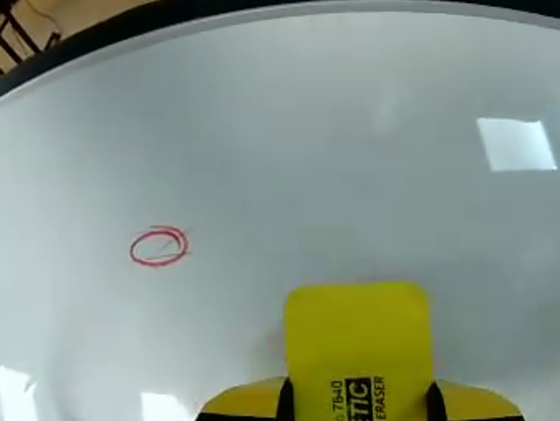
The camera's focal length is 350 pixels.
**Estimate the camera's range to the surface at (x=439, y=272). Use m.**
0.13 m.

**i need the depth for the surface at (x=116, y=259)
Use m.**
0.17 m.

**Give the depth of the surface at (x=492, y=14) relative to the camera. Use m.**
0.18 m.

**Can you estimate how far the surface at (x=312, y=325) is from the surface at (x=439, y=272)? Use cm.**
7 cm.

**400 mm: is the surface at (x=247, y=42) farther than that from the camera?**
No.

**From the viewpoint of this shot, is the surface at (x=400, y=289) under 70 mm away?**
No.

